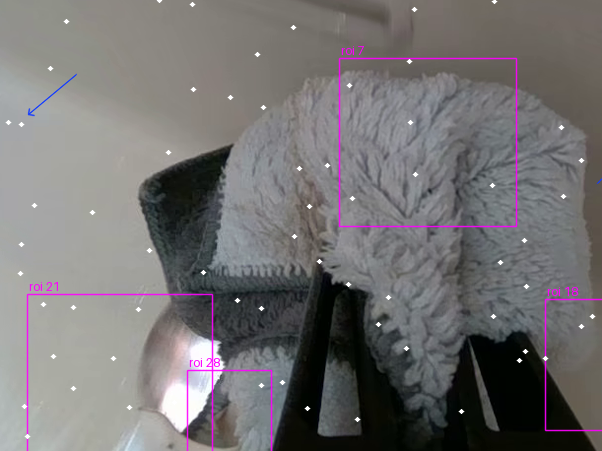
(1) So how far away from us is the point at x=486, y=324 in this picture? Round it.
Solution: about 10 centimetres
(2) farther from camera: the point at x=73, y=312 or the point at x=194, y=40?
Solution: the point at x=73, y=312
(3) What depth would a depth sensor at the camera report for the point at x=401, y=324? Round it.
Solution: about 9 centimetres
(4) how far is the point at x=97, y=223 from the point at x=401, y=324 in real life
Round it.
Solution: about 20 centimetres
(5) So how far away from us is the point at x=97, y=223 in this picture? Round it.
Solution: about 27 centimetres
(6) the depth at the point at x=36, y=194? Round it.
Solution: about 27 centimetres
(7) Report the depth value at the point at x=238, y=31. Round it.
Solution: about 18 centimetres
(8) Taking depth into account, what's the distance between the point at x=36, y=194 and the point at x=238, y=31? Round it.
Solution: about 14 centimetres
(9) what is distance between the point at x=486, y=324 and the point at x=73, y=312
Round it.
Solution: about 20 centimetres
